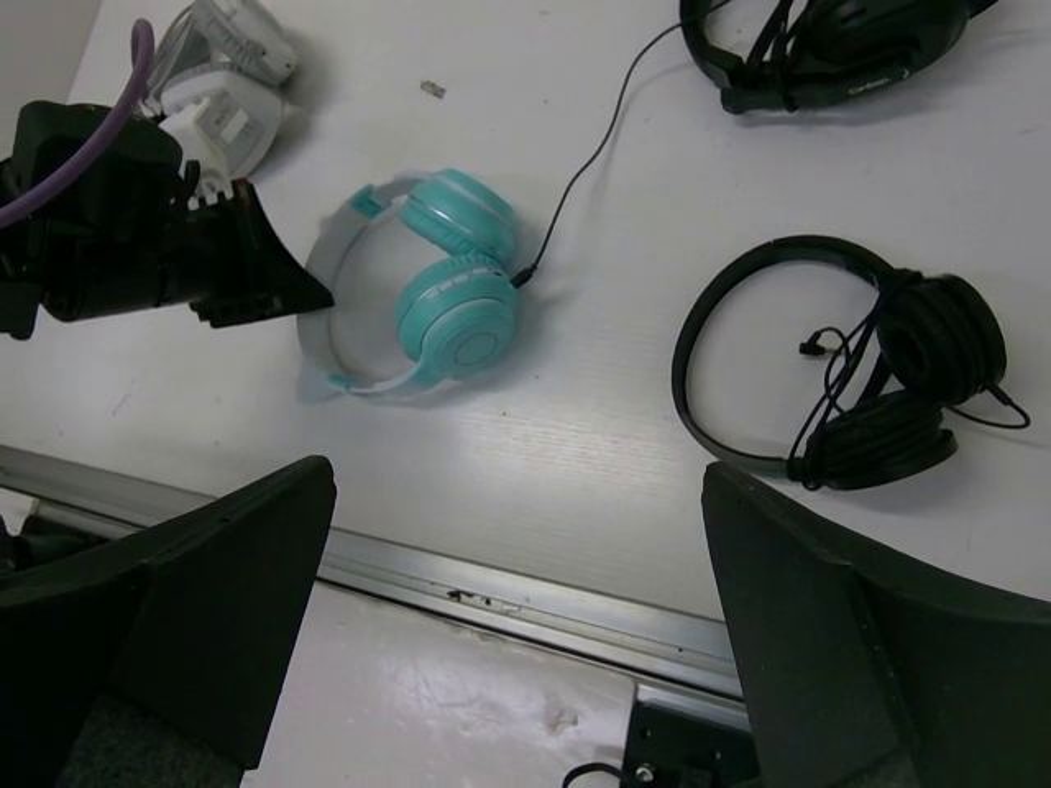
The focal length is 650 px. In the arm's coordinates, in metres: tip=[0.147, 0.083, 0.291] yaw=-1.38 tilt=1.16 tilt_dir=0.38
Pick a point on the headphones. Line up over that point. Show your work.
Headphones: pixel (943, 348)
Spot straight below the gripper: (706, 524)
Gap right in the picture ≈ 0.130 m
Gap up in the picture ≈ 0.082 m
Picture right, in the arm's axes = (cos(yaw), sin(yaw)) = (cos(-1.38), sin(-1.38)) = (0.190, -0.982)
Picture up, in the arm's axes = (-sin(yaw), cos(yaw)) = (0.982, 0.190)
Move = gap right × picture right + gap up × picture up = 0.130 × (0.190, -0.982) + 0.082 × (0.982, 0.190) = (0.105, -0.112) m
Goal = tip + move = (0.147, 0.083) + (0.105, -0.112) = (0.252, -0.029) m
Length of the move = √(0.105² + (-0.112)²) = 0.154 m
Lined up before the move (within 0.02 m)? 0.154 ≥ 0.02, so no
